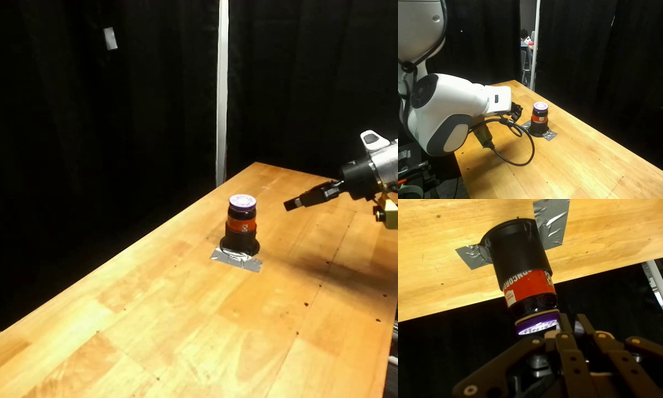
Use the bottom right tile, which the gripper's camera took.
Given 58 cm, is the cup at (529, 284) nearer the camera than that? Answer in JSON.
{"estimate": true}
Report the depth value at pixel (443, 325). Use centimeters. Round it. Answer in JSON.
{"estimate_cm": 72}
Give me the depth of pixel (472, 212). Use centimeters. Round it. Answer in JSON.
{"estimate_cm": 23}
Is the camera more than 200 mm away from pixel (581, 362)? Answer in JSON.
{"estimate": false}
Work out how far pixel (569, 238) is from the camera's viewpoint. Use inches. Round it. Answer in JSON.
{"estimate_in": 14}
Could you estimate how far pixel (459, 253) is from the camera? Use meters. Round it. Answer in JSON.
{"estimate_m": 0.30}
